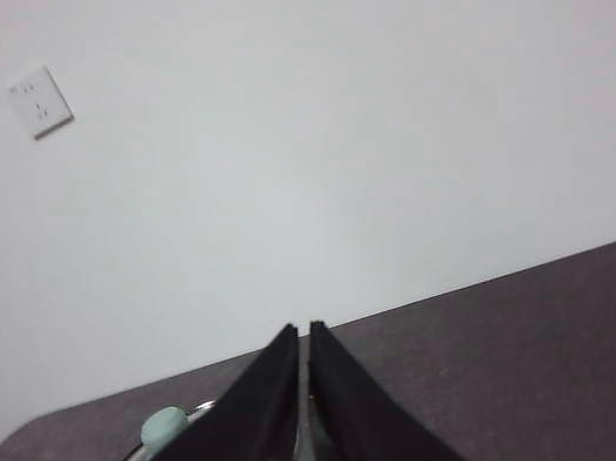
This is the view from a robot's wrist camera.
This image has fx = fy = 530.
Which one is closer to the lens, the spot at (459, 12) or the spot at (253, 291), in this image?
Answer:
The spot at (459, 12).
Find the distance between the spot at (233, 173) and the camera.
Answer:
Roughly 80.1 cm.
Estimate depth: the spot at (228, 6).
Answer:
Roughly 72.1 cm.
